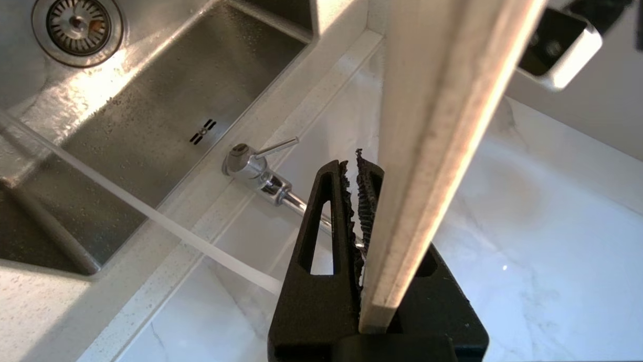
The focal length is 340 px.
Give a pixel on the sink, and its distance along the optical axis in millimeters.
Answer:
(141, 125), 513 millimeters

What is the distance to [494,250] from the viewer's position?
0.571 metres

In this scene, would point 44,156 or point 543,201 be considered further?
point 543,201

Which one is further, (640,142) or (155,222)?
(640,142)

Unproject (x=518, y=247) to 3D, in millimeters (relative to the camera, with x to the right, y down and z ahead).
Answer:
(336, 113, 574)

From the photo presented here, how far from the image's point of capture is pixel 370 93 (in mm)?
673

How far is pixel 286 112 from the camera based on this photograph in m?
0.621

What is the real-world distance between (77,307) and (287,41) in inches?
19.65

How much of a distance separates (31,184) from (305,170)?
16.30 inches

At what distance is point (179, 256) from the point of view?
561 millimetres

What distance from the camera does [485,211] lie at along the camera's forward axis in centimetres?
59.6

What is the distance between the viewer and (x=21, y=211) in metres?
0.453

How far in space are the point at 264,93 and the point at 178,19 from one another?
0.656 feet

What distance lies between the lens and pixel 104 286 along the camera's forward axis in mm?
465

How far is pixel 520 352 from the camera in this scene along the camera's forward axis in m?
0.516

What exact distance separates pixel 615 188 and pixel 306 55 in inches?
23.92

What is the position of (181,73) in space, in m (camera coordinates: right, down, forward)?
(-0.225, -0.173, 0.543)
